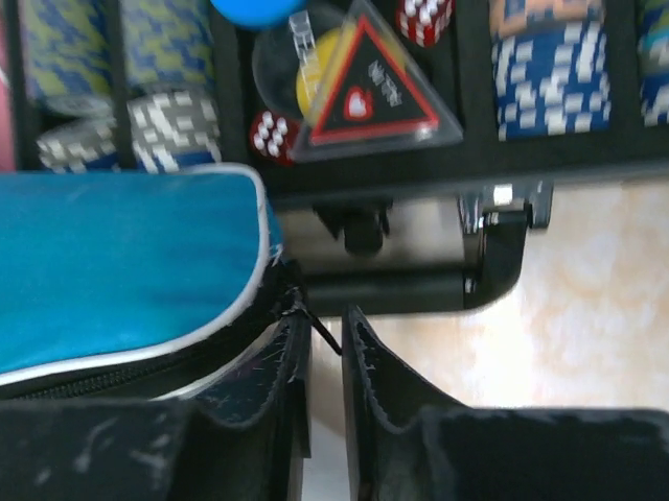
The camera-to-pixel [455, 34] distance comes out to 17.9 centimetres.
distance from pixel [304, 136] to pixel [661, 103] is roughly 13.2 centimetres
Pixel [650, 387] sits 21.3 centimetres from the camera.
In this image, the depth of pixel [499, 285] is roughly 20.3 centimetres.
